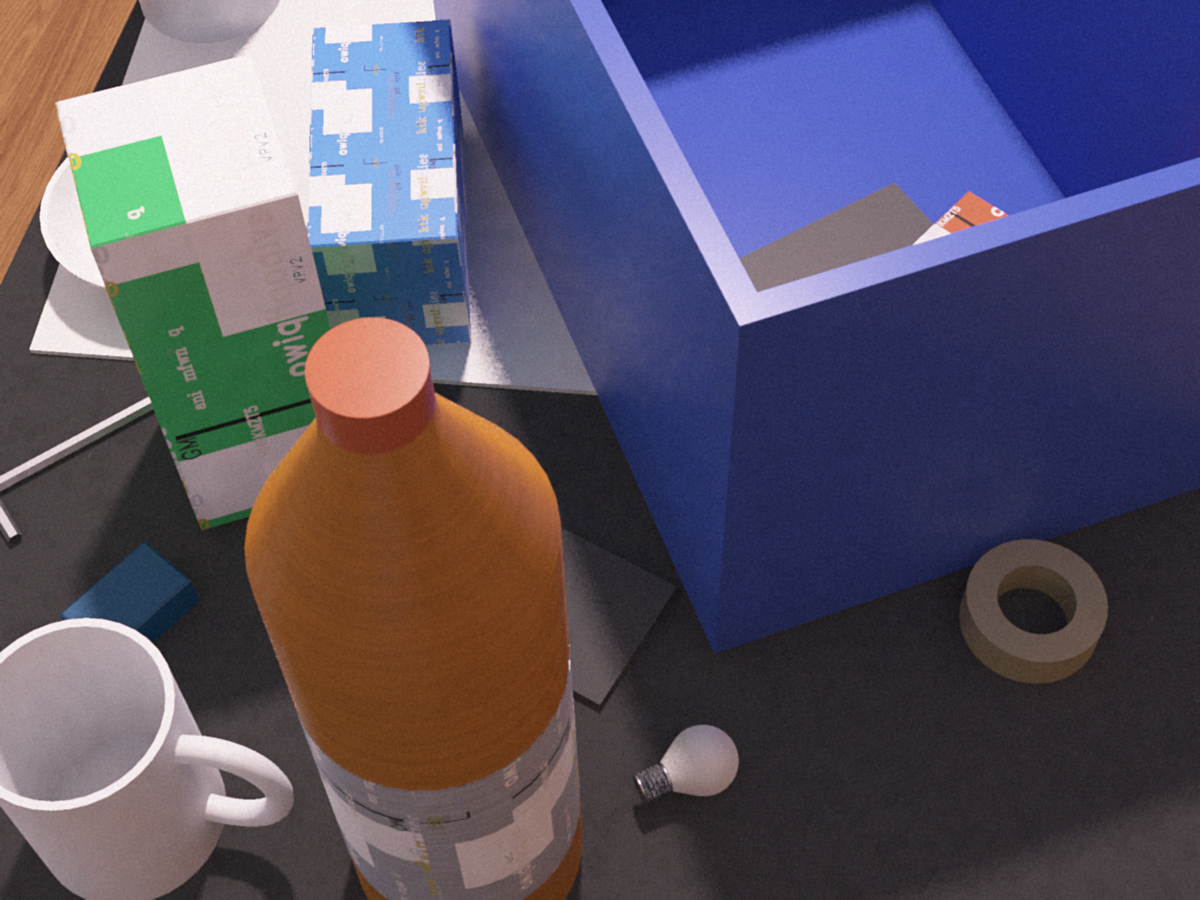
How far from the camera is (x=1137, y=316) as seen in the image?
2.067ft

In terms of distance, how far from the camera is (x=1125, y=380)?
26.21 inches

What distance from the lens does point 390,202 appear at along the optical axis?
30.29 inches

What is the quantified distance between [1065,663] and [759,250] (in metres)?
0.247

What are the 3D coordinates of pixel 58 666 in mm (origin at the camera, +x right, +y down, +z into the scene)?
(-200, 80, 657)

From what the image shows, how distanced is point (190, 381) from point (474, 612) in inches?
10.14

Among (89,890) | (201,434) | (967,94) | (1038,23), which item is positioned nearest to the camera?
(89,890)

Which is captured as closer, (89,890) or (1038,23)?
(89,890)

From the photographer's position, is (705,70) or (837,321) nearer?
(837,321)

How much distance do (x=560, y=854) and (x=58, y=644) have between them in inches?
7.76

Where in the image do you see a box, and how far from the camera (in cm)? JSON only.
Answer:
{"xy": [389, 177], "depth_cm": 77.7}

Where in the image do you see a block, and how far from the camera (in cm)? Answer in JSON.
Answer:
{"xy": [138, 595], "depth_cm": 73.1}

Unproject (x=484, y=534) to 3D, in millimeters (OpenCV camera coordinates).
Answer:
(-30, 22, 465)

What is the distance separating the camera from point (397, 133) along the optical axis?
792 millimetres

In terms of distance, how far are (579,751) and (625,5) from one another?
0.422 m

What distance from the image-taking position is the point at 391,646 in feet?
1.534

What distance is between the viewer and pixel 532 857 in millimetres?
612

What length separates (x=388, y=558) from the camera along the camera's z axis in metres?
0.455

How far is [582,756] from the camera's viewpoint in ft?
2.326
